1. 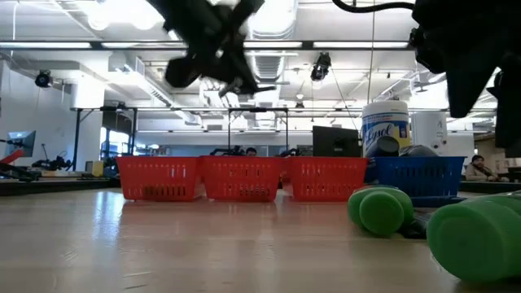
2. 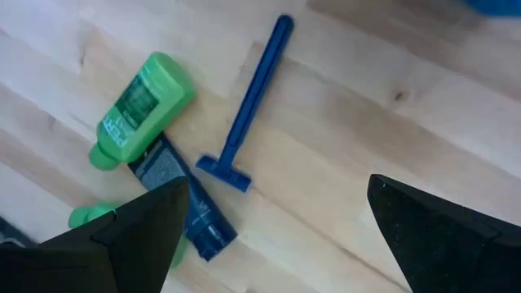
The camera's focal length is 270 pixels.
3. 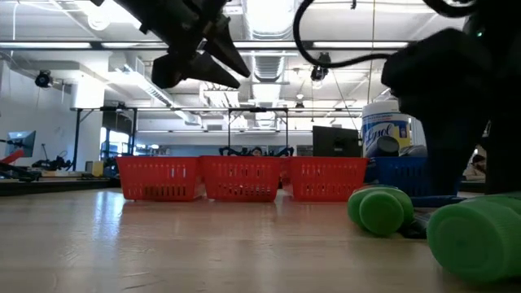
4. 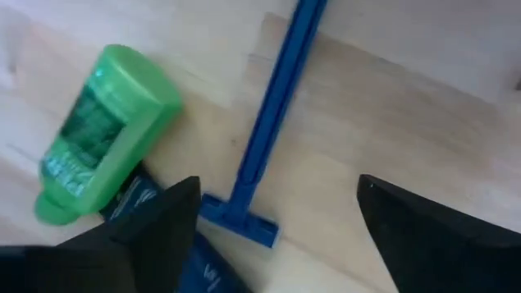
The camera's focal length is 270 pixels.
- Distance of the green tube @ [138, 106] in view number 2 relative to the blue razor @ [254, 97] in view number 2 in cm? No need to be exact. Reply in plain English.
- The straight-line distance between the blue razor @ [254, 97] in view number 2 and the green tube @ [138, 106] in view number 2 is 8 centimetres.
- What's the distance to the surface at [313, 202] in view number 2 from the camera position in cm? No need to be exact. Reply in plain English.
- The distance between the camera and the surface at [313, 202] in view number 2 comes out to 18 centimetres.
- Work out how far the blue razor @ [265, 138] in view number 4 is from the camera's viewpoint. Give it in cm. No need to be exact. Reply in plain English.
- The picture puts the blue razor @ [265, 138] in view number 4 at a depth of 11 centimetres.
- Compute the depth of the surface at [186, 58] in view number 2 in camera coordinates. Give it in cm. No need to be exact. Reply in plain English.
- In camera coordinates, the surface at [186, 58] in view number 2 has a depth of 19 centimetres.
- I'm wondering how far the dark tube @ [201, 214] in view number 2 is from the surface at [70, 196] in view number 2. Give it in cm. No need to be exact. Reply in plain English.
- Straight-line distance, the surface at [70, 196] in view number 2 to the dark tube @ [201, 214] in view number 2: 15 centimetres.
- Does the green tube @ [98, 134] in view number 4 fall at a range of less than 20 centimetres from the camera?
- yes
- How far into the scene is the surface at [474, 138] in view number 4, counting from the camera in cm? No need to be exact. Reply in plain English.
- Along the camera's viewing axis, the surface at [474, 138] in view number 4 is 10 centimetres out.
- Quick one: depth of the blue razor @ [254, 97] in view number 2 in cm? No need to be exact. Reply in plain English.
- The distance between the camera and the blue razor @ [254, 97] in view number 2 comes out to 17 centimetres.
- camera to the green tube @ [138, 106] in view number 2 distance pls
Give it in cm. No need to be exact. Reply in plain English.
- From where the picture was taken, the green tube @ [138, 106] in view number 2 is about 17 centimetres away.
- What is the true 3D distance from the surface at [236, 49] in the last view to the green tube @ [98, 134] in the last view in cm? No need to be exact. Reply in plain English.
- The surface at [236, 49] in the last view and the green tube @ [98, 134] in the last view sit about 7 centimetres from each other.
